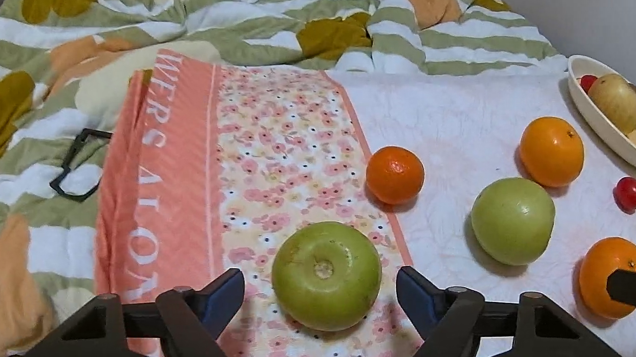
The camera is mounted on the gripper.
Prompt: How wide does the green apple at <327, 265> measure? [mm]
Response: 49 millimetres

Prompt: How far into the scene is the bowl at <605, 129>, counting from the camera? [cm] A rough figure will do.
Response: 26 centimetres

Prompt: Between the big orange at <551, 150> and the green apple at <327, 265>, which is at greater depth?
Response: The big orange

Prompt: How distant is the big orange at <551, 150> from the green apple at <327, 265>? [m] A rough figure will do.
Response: 0.19 metres

